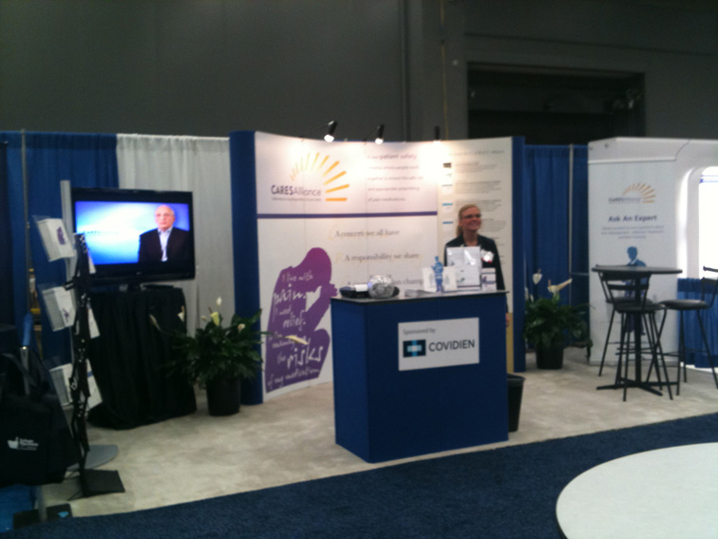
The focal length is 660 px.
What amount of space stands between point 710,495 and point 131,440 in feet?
12.8

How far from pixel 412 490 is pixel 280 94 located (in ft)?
15.9

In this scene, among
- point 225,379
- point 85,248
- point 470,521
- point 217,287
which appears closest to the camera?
point 470,521

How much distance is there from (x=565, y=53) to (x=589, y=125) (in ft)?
4.70

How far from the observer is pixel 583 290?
754 centimetres

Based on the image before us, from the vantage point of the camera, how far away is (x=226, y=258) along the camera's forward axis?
600cm

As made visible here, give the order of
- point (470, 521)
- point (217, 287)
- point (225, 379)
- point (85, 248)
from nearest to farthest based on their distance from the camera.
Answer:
1. point (470, 521)
2. point (85, 248)
3. point (225, 379)
4. point (217, 287)

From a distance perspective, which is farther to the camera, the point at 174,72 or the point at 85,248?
the point at 174,72

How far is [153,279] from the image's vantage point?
4.90m

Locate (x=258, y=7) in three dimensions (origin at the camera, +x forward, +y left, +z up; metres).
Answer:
(6.89, 1.05, 2.75)

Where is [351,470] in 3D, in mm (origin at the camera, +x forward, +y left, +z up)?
(3738, 41, -1141)

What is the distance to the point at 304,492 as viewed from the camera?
3.38 metres

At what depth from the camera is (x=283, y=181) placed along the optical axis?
5.53 m

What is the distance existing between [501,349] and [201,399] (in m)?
2.76

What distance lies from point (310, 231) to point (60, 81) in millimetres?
2743

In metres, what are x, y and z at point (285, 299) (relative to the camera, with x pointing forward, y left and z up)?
(5.59, 0.63, -0.26)

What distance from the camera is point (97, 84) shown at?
245 inches

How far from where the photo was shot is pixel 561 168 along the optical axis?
24.2 feet

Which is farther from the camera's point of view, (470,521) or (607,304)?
(607,304)

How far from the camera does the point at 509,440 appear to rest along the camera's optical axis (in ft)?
13.7

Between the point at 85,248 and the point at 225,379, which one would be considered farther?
the point at 225,379

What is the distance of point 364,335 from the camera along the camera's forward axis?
3785mm

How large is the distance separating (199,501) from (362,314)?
1.32m
